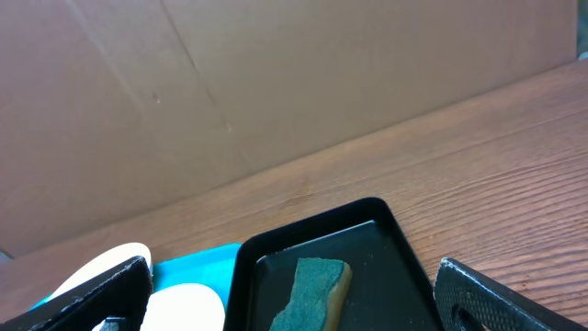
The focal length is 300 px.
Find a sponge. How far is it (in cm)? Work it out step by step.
Position in the image: (310, 313)
Edge pixels: (291, 291), (342, 306)
Size in pixels = √((342 − 291)² + (306 − 291)²) = 53 px
True size ≈ 5.0 cm
Distance from the camera = focal length × true size / size in pixels = 300 × 5.0 / 53 = 28.3 cm
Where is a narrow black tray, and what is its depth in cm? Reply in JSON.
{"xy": [354, 234], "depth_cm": 35.6}
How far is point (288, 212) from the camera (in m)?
0.473
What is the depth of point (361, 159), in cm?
53.2
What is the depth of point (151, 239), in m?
0.582
